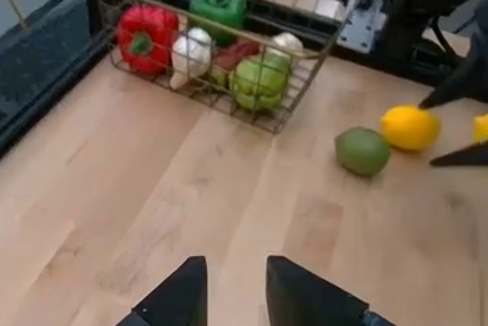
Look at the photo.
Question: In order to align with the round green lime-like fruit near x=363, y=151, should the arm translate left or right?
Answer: right

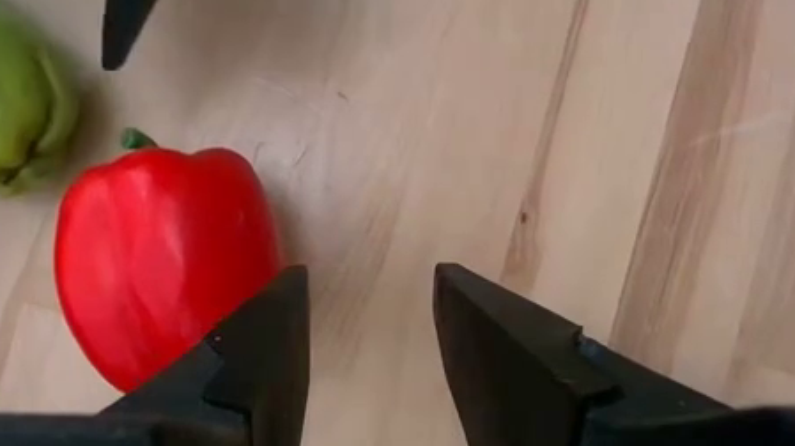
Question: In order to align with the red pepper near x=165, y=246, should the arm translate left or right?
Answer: left

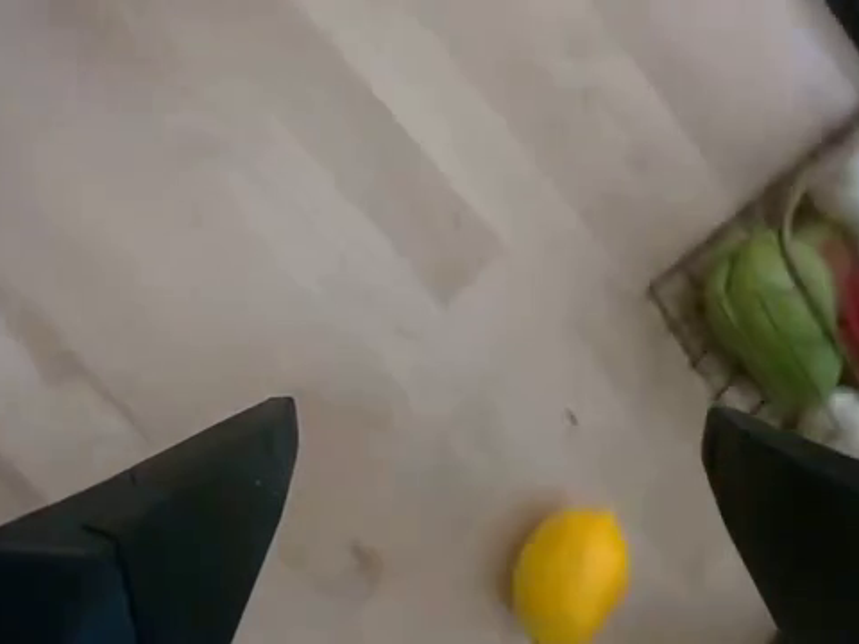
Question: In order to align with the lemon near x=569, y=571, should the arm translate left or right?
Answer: right

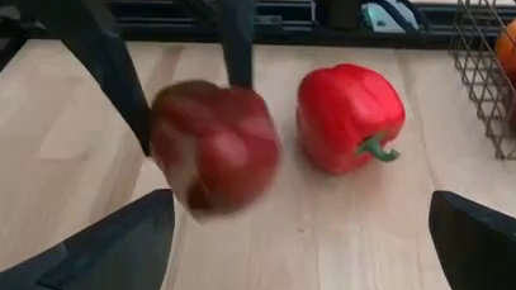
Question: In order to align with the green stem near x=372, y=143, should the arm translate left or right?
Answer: right

